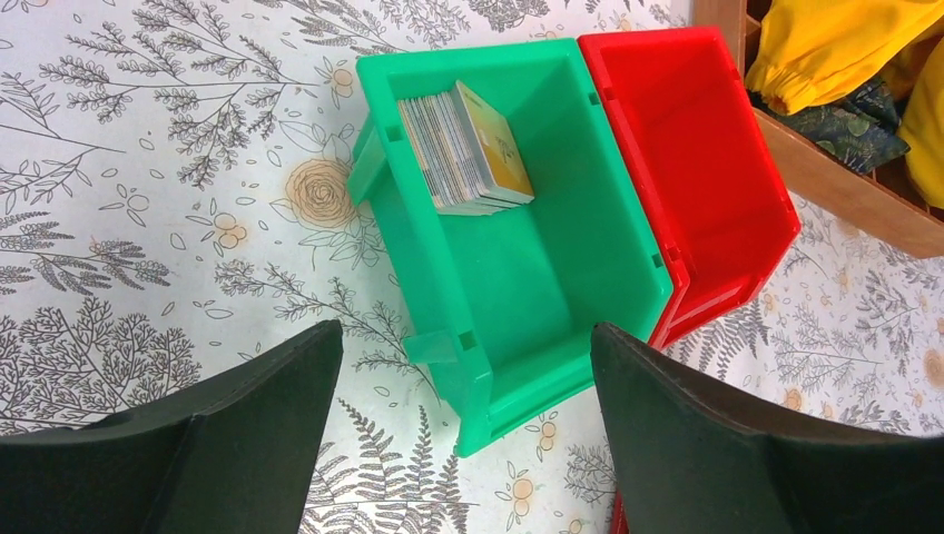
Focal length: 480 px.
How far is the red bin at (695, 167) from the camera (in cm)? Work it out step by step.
Real size ≈ 18.0 cm
Edge pixels: (665, 30), (730, 311)
Apparent size = √((730 - 665)² + (311 - 30)²) = 288 px
Depth = focal length · real size / apparent size = 480 · 18.0 / 288 = 30.0 cm
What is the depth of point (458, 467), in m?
0.258
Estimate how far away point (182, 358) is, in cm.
21.5
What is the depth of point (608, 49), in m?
0.254
